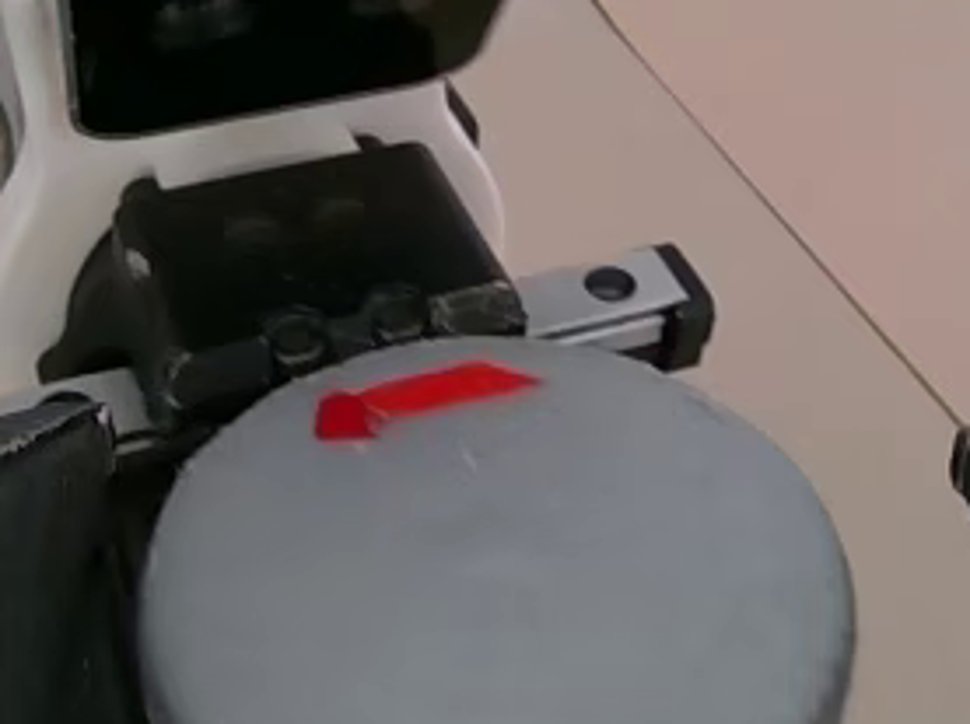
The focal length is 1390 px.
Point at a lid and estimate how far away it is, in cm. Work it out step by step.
Position in the image: (506, 620)
Endpoints: (141, 627), (850, 672)
Size in the image = √((850 − 141)² + (672 − 627)²) = 710 px
Real size ≈ 4.3 cm
Distance from the camera = focal length × real size / size in the image = 1390 × 4.3 / 710 = 8.4 cm
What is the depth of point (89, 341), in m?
0.15
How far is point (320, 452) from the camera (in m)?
0.10
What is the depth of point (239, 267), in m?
0.13
